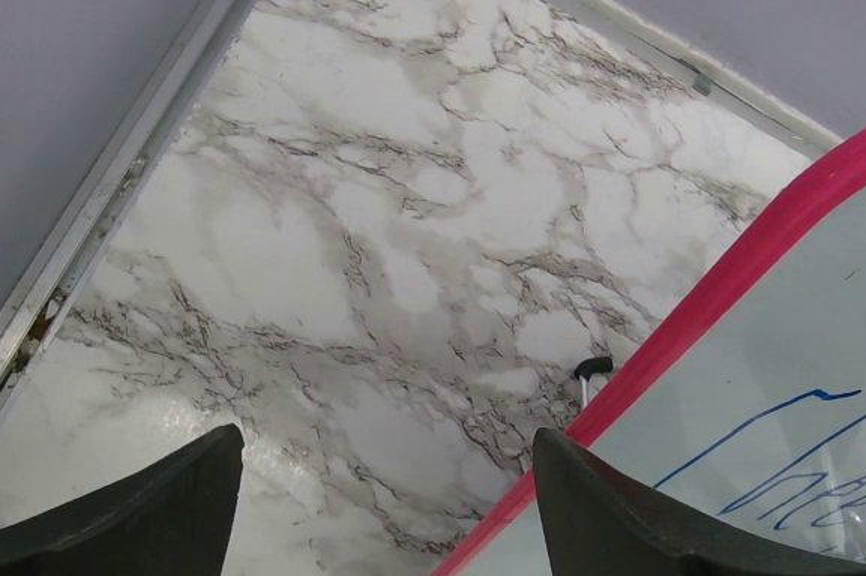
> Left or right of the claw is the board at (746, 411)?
Right
